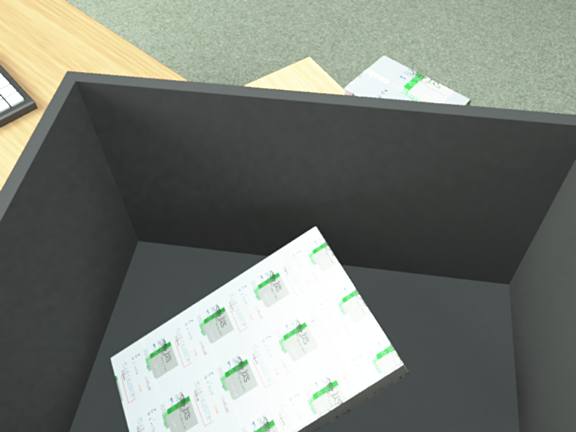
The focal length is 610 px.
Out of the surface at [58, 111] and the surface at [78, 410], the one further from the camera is the surface at [78, 410].
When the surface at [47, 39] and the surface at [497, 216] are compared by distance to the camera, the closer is the surface at [497, 216].
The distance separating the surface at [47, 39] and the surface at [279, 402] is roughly 0.643 meters.
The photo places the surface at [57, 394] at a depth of 0.490 meters.
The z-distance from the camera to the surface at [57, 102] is 0.450 meters.
